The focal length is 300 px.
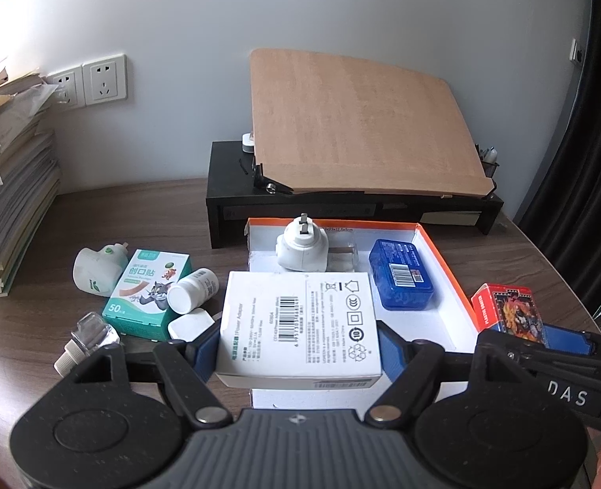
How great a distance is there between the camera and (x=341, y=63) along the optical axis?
42.7 cm

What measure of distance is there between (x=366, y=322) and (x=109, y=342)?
9.29 inches

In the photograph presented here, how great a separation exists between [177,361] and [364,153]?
360 mm

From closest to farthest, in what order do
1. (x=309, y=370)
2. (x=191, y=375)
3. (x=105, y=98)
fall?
(x=191, y=375)
(x=309, y=370)
(x=105, y=98)

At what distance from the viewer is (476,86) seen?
502mm

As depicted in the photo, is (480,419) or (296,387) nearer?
(480,419)

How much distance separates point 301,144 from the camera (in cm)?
36.3

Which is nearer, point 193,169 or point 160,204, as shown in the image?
point 160,204

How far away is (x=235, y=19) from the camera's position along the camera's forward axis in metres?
0.36

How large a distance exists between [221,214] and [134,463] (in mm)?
327

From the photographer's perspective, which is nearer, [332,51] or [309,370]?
[309,370]

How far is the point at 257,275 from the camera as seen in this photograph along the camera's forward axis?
0.15 m

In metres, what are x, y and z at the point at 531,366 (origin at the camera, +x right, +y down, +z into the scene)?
(0.108, 0.055, 0.097)

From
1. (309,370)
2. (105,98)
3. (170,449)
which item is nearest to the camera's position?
(170,449)

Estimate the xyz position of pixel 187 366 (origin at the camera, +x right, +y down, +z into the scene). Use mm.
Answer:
(-35, 37, 79)

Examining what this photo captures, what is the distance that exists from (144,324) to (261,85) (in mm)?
346

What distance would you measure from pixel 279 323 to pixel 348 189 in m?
0.24

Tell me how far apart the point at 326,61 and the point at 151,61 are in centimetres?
29.0

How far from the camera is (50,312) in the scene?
25.0 cm

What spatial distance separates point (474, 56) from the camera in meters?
0.46

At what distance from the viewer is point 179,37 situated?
0.36 meters

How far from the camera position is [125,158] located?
0.46 meters

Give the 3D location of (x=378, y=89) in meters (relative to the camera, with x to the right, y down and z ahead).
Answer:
(0.127, -0.255, 0.425)
